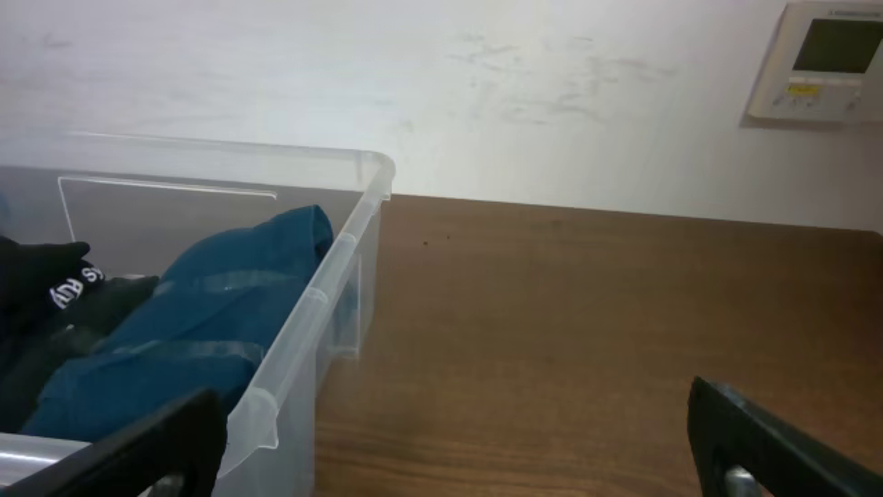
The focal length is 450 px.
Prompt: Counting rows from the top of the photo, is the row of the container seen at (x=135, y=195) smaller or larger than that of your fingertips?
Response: Smaller

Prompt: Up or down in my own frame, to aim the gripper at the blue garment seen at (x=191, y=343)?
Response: down

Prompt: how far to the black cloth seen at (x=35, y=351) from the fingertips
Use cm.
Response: 31.0

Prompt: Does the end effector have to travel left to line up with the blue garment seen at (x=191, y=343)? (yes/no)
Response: Yes

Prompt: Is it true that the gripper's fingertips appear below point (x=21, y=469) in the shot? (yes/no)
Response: No

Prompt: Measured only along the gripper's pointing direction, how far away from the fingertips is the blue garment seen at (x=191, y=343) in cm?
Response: 13.3

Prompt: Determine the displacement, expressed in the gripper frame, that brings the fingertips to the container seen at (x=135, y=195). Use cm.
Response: left: 25.8, down: 4.6, forward: 28.7

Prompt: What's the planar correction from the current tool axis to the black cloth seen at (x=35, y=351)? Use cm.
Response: left: 25.1, down: 10.3

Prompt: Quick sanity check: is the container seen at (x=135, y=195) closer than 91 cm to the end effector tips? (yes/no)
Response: Yes

